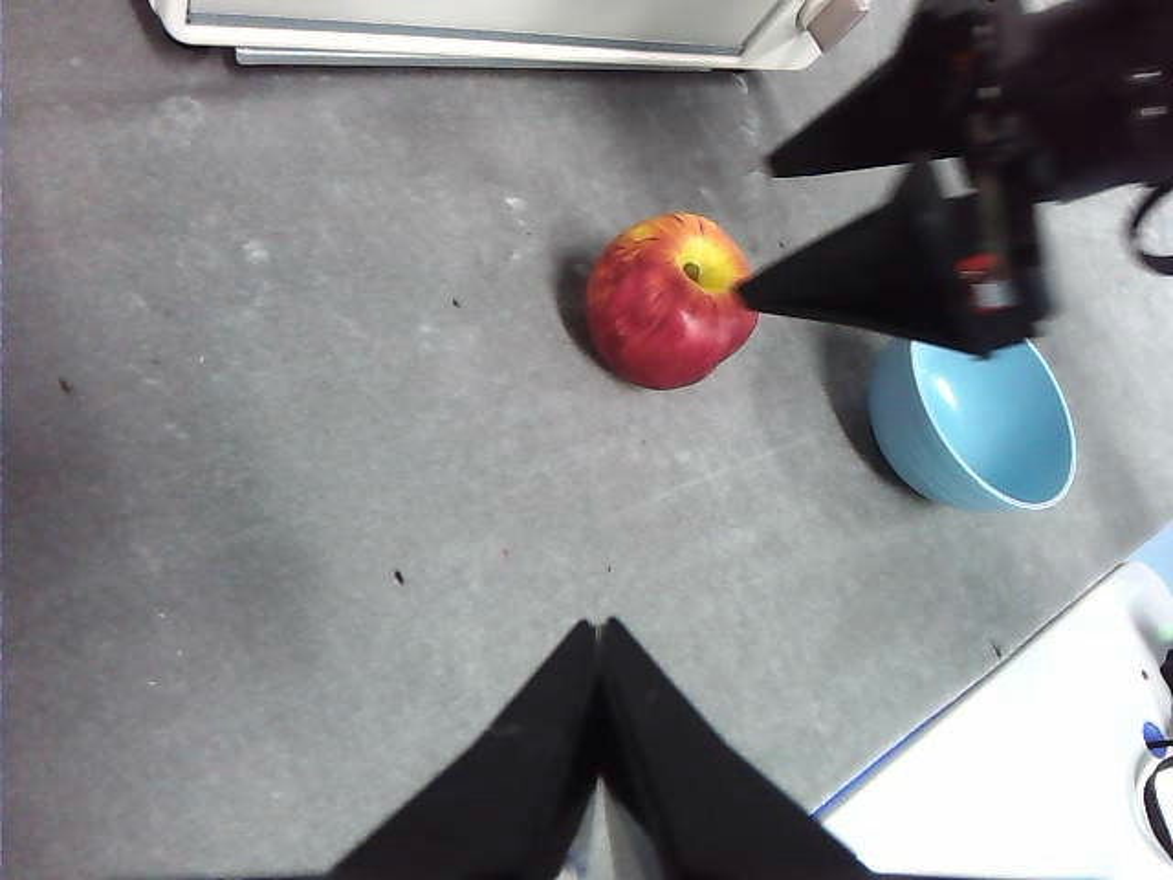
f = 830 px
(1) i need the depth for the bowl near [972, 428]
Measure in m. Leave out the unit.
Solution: 0.490
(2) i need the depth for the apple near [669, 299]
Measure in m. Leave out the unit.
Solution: 0.353
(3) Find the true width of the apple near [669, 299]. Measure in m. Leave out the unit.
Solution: 0.079
